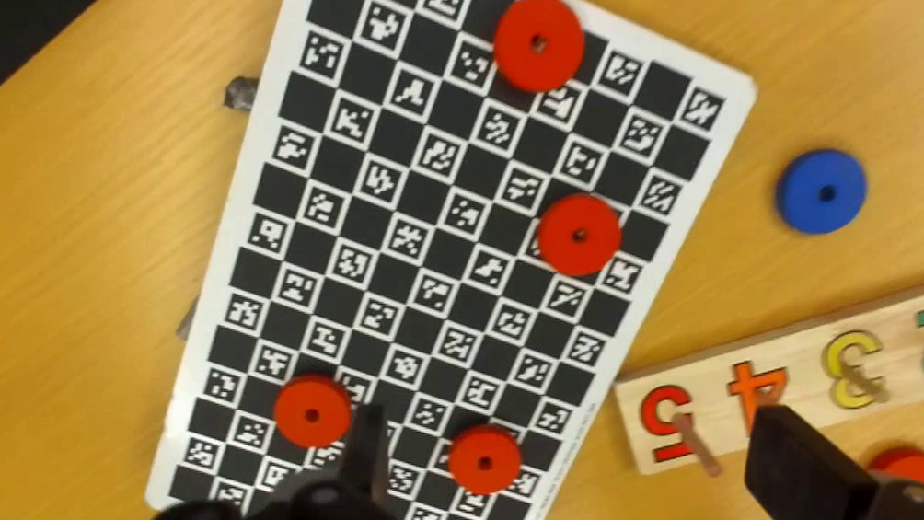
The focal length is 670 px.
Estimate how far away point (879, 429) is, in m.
0.347
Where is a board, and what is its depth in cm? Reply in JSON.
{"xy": [395, 216], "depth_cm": 30.4}
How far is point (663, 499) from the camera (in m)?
0.363
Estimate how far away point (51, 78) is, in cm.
30.5
